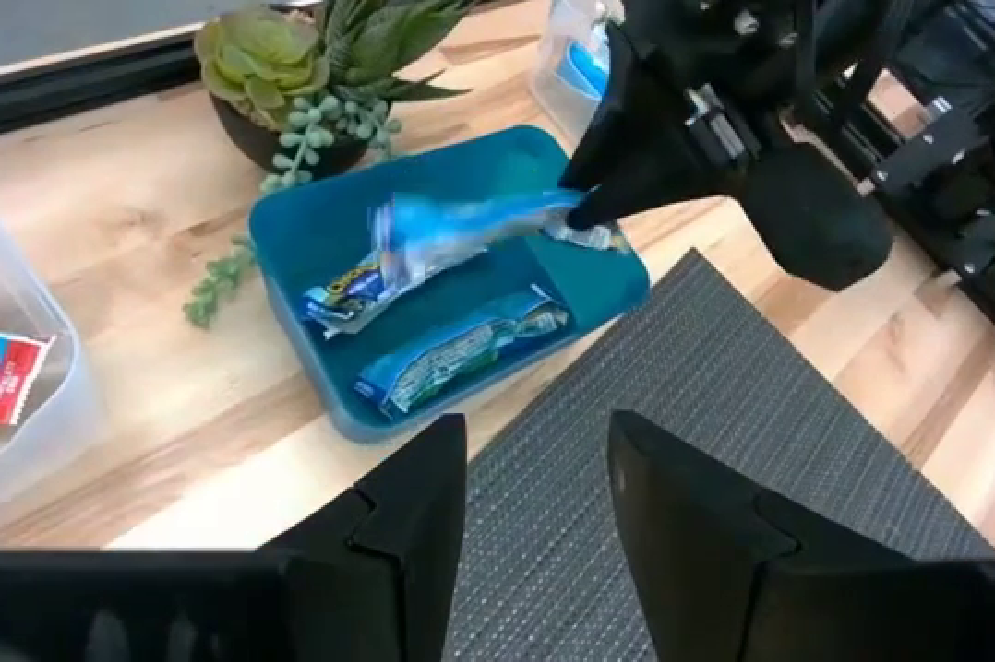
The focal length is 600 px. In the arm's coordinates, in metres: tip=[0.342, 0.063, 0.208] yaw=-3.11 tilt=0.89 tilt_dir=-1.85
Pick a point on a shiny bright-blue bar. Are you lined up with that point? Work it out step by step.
Shiny bright-blue bar: pixel (449, 227)
Spot straight below the gripper: (353, 572)
Gap right in the picture ≈ 0.013 m
Gap up in the picture ≈ 0.137 m
Picture right, in the arm's axes = (cos(yaw), sin(yaw)) = (cos(-3.11), sin(-3.11)) = (-1.000, -0.032)
Picture up, in the arm's axes = (-sin(yaw), cos(yaw)) = (0.032, -1.000)
Move = gap right · picture right + gap up · picture up = 0.013 · (-1.000, -0.032) + 0.137 · (0.032, -1.000) = (-0.009, -0.137) m
Goal = tip + move = (0.342, 0.063) + (-0.009, -0.137) = (0.333, -0.074) m
Distance to move = √((-0.009)² + (-0.137)²) = 0.137 m
Lined up (within 0.02 m)? 0.137 ≥ 0.02, so no
